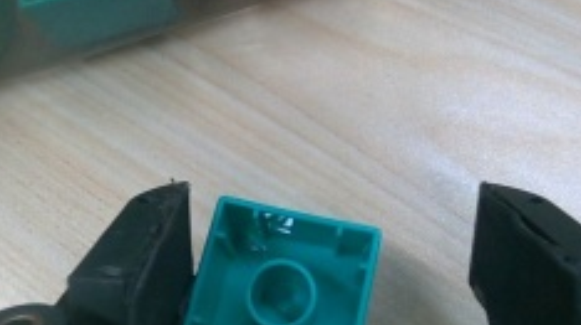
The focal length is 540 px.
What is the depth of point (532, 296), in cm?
7.6
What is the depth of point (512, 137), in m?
0.13
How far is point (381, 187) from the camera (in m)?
0.13
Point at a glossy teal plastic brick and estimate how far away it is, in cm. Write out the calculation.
Location: (281, 291)
Edges: (197, 282), (362, 316)
Size in the image = sqrt((362 - 197)**2 + (316 - 282)**2) = 168 px
True size ~ 3.1 cm
Depth = focal length * true size / size in the image = 540 * 3.1 / 168 = 10.0 cm
